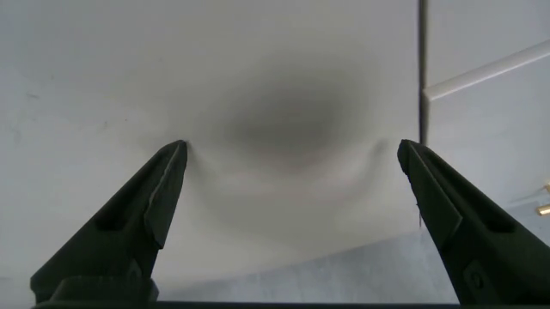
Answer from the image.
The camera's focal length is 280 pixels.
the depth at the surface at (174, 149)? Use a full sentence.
In camera coordinates, the surface at (174, 149) has a depth of 12.4 cm.
